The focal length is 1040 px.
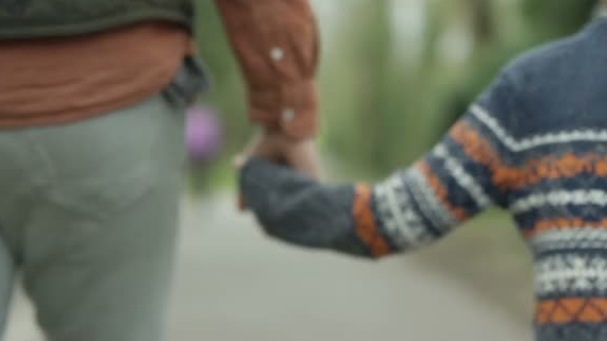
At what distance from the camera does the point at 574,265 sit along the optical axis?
53.9 inches

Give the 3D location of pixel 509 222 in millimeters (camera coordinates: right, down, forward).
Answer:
(1100, 278, 5547)

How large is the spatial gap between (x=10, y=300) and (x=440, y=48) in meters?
4.91

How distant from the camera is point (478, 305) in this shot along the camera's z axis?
14.4ft

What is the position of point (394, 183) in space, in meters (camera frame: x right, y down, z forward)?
(0.13, 0.02, 1.50)

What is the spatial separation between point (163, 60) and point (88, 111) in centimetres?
13

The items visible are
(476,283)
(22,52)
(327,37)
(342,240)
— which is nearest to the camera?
(22,52)

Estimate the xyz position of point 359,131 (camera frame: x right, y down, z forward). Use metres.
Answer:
(0.35, -0.24, 6.41)

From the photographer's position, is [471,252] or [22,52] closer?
[22,52]

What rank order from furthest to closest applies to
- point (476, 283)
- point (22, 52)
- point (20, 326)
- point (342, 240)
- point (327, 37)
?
point (327, 37) → point (476, 283) → point (20, 326) → point (342, 240) → point (22, 52)

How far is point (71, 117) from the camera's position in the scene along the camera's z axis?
1319 millimetres

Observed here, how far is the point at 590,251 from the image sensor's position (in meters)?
1.36

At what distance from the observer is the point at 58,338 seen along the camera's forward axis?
1468mm

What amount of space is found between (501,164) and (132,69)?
51 cm

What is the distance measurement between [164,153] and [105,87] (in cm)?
14

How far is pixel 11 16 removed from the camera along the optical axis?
126cm

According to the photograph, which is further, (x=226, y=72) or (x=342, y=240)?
(x=226, y=72)

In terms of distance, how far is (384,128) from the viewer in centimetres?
630

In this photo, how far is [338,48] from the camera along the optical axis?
640cm

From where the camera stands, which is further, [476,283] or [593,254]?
[476,283]

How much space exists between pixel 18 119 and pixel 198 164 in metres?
5.24

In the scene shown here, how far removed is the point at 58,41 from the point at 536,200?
0.66m

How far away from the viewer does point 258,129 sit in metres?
1.70
